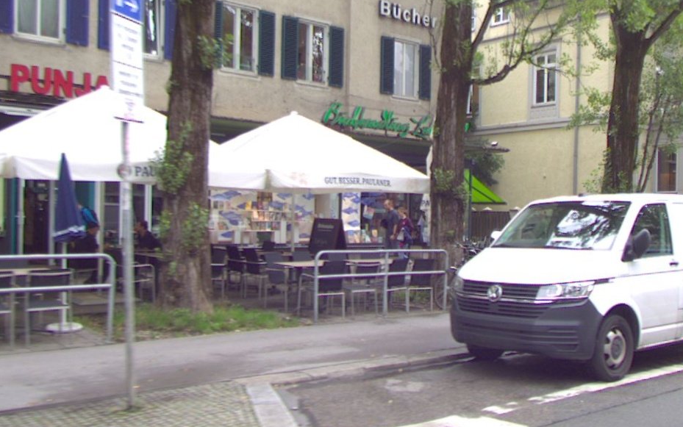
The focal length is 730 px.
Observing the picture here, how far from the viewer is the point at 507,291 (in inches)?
294

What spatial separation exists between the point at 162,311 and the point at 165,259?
72 centimetres

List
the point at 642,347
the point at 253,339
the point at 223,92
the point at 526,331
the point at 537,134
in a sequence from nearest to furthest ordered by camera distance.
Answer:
the point at 526,331, the point at 642,347, the point at 253,339, the point at 223,92, the point at 537,134

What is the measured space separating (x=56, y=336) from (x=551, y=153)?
83.7ft

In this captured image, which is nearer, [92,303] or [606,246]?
[606,246]

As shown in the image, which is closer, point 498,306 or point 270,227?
point 498,306

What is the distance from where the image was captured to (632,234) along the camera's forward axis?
25.0ft

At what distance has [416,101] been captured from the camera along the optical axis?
2190 centimetres

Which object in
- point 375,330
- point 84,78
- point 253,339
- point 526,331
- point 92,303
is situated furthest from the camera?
point 84,78

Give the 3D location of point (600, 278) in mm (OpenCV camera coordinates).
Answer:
(2573, 621, 7182)

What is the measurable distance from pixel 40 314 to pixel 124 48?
15.9 feet

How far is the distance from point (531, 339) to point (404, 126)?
13.5 m

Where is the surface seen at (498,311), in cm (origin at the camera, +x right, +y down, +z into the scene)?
(163, 98, 753)

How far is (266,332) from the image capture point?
9383 mm

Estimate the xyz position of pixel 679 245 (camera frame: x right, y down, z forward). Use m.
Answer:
(3.83, 0.34, 8.18)

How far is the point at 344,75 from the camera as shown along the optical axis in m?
20.4

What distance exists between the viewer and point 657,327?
25.5ft

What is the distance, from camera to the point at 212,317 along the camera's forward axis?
9.97 metres

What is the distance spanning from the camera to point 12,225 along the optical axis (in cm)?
1496

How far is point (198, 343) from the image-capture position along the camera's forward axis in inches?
336

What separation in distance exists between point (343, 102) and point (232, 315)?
11025mm

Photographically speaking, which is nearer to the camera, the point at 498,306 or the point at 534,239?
the point at 498,306

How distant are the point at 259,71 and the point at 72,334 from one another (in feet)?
37.6
